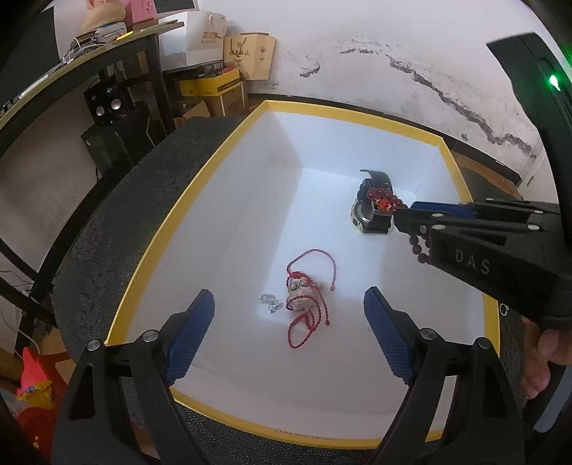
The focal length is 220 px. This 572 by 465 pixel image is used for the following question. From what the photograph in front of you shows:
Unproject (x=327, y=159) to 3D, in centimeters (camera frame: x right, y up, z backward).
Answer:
(5.8, 10.4, -30.1)

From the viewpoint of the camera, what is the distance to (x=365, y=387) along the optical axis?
0.511ft

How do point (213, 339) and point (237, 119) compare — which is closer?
point (213, 339)

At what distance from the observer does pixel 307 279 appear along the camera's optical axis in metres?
0.22

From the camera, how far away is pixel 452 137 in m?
1.17

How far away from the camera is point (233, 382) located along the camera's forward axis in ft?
0.53

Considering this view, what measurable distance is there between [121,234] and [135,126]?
2.456 ft

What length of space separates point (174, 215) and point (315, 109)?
0.21 meters

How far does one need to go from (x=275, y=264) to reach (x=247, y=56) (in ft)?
4.70

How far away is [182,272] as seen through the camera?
0.16m

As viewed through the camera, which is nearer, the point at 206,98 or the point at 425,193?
the point at 425,193

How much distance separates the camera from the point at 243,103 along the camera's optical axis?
1.26 metres

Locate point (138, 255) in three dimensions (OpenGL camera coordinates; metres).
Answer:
(-0.193, -0.030, -0.237)

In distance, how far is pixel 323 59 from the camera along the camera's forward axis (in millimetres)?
1098

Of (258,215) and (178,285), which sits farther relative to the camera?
(258,215)

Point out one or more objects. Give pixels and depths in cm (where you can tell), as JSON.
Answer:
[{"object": "watch", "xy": [372, 211], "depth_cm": 22.2}, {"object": "red cord", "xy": [307, 297]}]

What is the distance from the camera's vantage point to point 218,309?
20.1 cm

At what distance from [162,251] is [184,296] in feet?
0.18
